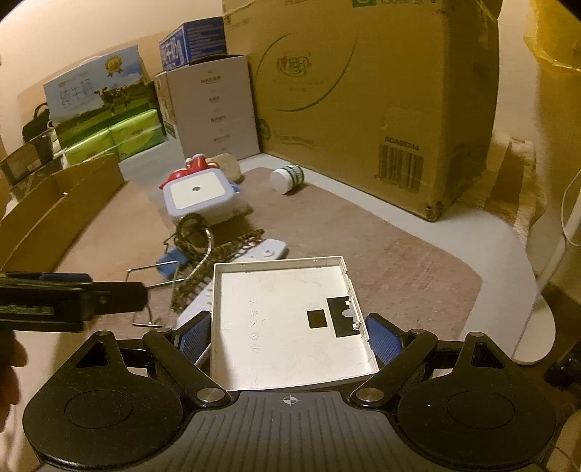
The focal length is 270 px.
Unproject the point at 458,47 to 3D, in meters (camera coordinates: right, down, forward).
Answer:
(0.150, -0.181, 0.154)

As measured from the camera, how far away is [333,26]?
212mm

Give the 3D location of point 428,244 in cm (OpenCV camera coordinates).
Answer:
(13.2, -0.6, 23.5)

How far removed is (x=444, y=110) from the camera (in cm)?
18.7

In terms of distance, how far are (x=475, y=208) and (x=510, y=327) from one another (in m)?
0.164

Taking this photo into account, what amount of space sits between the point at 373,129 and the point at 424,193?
86 millimetres

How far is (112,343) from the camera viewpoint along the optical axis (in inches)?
2.83

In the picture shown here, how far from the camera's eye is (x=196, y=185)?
247 millimetres

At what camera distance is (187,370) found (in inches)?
2.63

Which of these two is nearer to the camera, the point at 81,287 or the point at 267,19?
the point at 81,287

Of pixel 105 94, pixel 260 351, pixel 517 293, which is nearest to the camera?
pixel 260 351

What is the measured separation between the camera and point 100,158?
1.317ft

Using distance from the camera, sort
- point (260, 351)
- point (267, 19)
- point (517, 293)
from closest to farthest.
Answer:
point (260, 351), point (517, 293), point (267, 19)

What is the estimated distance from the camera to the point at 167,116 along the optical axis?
37.4 centimetres

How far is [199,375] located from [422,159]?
259 millimetres

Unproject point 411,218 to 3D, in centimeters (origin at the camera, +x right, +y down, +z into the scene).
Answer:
(13.1, -3.5, 27.2)

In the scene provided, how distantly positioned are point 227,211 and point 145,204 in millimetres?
198

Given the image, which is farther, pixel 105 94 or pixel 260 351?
pixel 105 94

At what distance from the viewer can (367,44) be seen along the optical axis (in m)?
0.201

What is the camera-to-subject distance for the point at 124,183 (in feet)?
1.433

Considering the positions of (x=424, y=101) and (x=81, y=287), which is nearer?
(x=81, y=287)

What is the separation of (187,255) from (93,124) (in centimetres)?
58.8

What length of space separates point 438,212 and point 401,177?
0.056 metres
